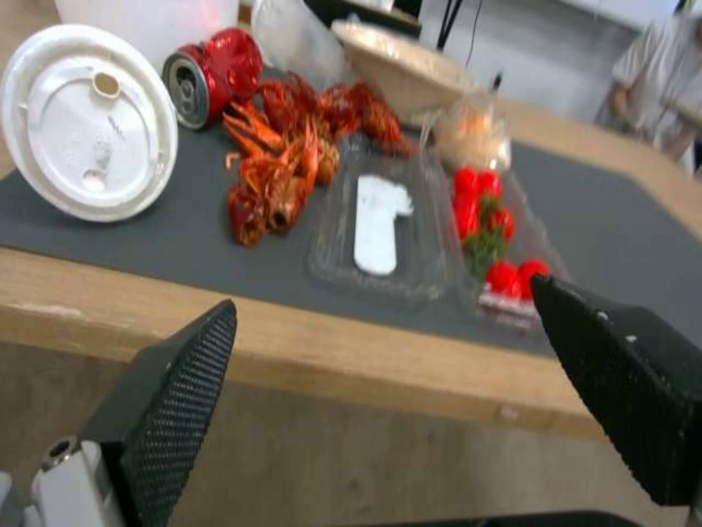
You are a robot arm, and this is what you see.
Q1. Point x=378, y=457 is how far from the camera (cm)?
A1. Around 97.8 cm

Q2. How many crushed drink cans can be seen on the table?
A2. There is one crushed drink can.

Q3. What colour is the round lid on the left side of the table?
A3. White

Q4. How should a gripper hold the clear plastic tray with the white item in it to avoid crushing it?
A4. Gently, by its rim

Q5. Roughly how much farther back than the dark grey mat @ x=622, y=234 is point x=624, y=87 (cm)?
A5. Around 133.6 cm

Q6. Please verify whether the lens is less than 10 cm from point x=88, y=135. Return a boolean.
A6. False

